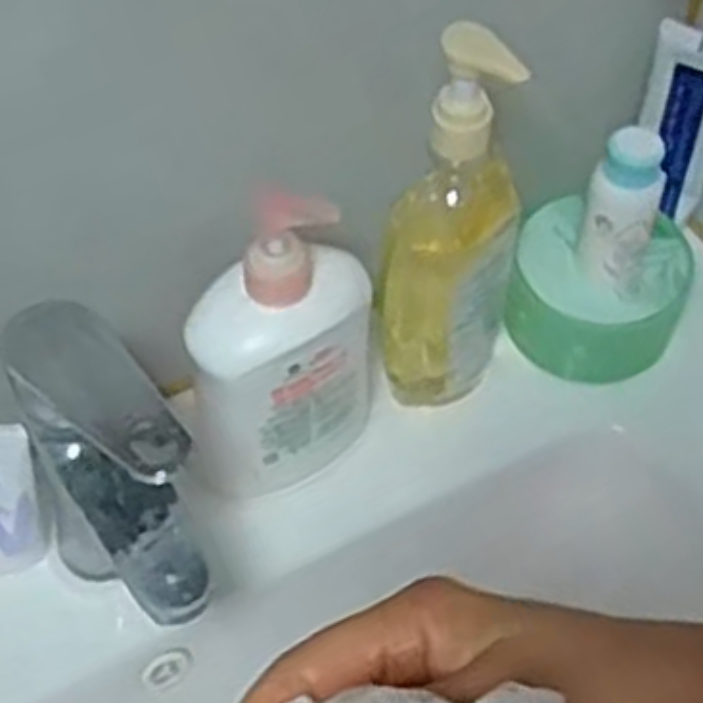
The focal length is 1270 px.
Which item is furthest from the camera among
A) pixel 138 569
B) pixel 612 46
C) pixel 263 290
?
pixel 612 46

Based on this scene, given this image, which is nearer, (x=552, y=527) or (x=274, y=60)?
(x=274, y=60)

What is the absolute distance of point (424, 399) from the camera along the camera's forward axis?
68.6cm

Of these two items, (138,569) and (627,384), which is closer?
(138,569)

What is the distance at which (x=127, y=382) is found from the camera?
507 mm

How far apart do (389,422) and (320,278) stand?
0.125m

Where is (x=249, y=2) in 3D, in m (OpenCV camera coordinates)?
(-0.047, -0.160, 0.592)

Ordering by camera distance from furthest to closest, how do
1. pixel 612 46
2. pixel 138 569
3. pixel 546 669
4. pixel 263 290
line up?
1. pixel 612 46
2. pixel 263 290
3. pixel 138 569
4. pixel 546 669

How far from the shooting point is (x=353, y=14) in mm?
601

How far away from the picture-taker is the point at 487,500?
68.9 centimetres

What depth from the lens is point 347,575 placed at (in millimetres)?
667

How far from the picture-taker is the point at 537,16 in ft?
2.076

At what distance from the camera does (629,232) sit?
650mm

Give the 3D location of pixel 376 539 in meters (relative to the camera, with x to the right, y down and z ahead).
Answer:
(0.013, 0.100, 0.674)

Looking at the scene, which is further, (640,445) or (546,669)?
(640,445)

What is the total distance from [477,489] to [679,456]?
0.361ft

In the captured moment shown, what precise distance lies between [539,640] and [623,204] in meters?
0.370

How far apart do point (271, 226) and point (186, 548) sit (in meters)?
0.146

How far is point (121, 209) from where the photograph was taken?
0.650 meters

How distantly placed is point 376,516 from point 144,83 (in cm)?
25.2

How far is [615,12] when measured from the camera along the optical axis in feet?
2.121

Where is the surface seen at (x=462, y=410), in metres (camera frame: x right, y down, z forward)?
(0.061, 0.033, 0.697)

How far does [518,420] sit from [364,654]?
387 millimetres
